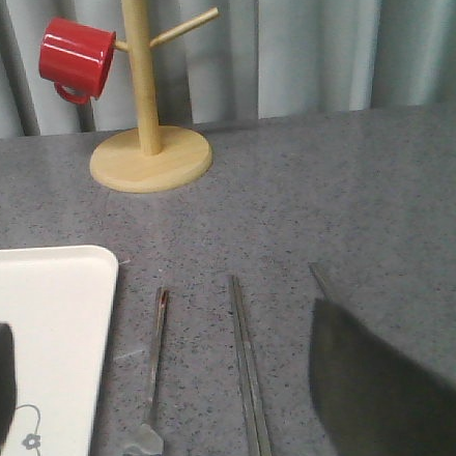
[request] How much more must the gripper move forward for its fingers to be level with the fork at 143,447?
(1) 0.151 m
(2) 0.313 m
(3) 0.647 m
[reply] (1) 0.151 m
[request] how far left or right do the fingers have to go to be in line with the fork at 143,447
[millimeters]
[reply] 12 mm left
